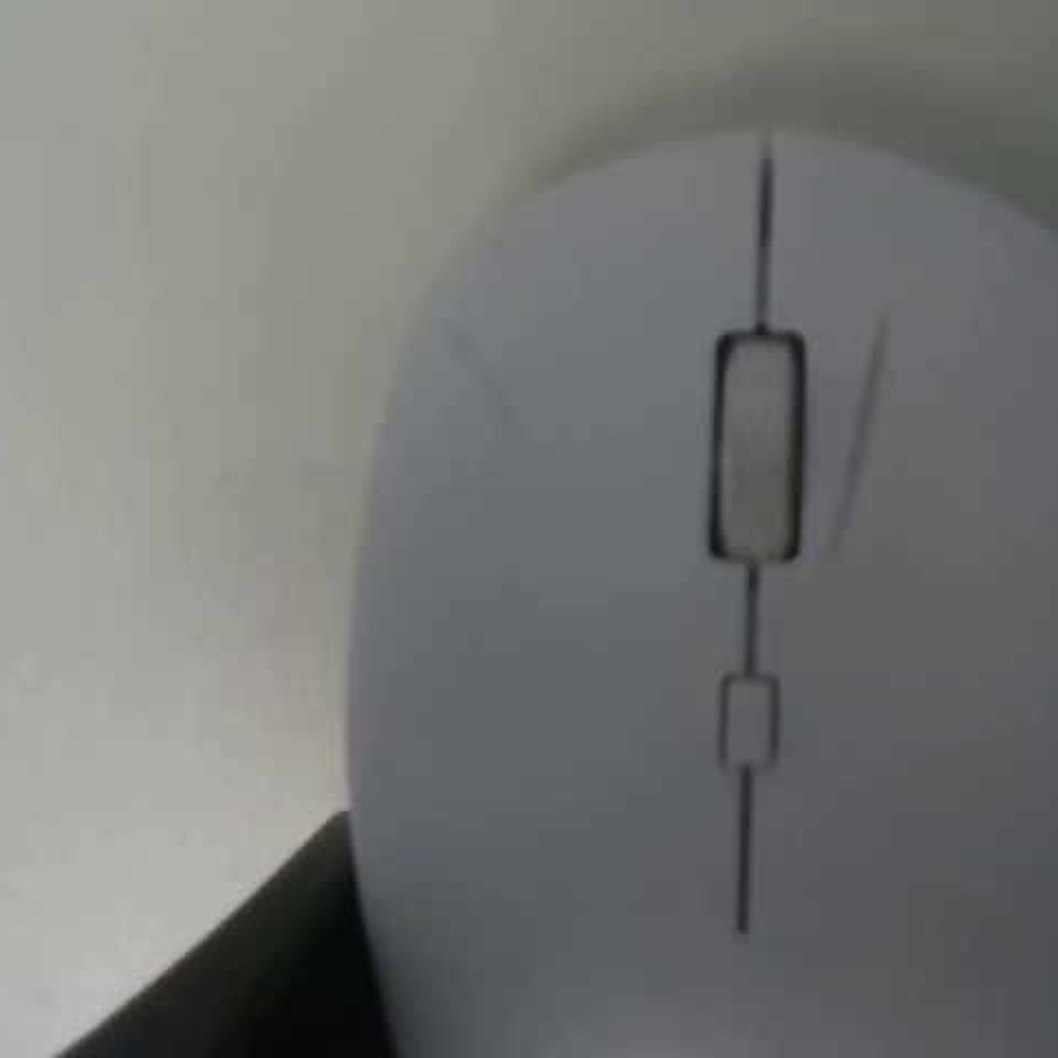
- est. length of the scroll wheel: 17 millimeters
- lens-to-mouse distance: 96 millimeters
